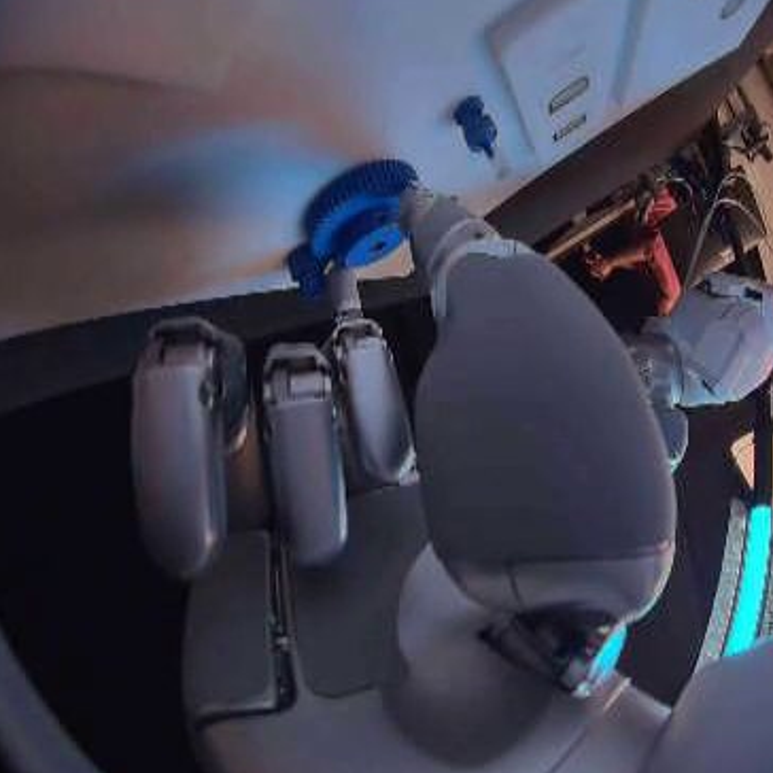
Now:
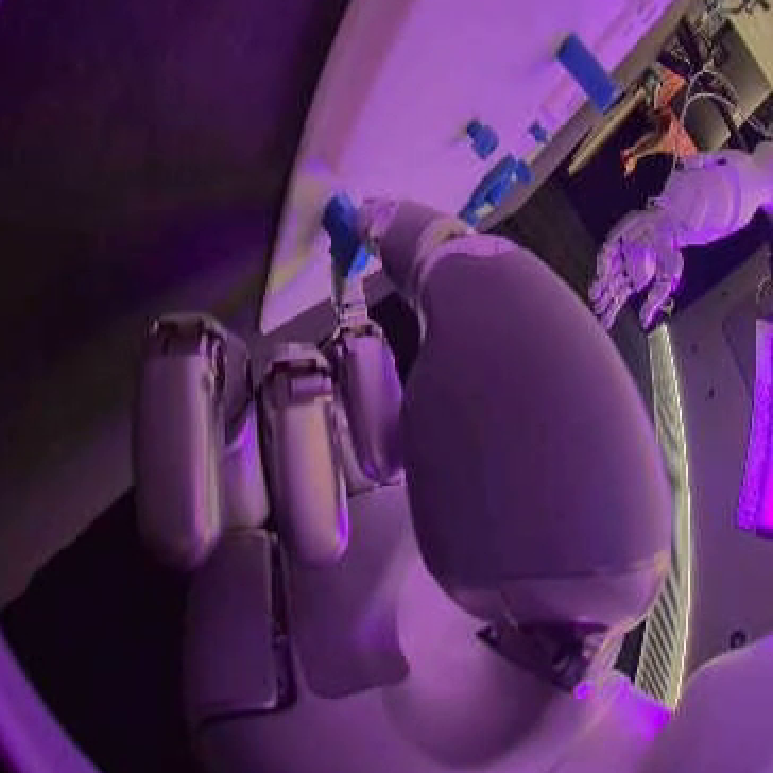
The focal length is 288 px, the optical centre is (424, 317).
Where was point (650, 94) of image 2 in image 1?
[641, 208]
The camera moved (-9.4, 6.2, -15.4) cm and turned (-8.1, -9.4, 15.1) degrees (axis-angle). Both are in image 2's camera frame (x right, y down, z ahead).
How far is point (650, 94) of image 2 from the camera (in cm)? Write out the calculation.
Same point in image 1: (641, 208)
Lens distortion: too large to triangulate
Depth ≈ 102.7 cm
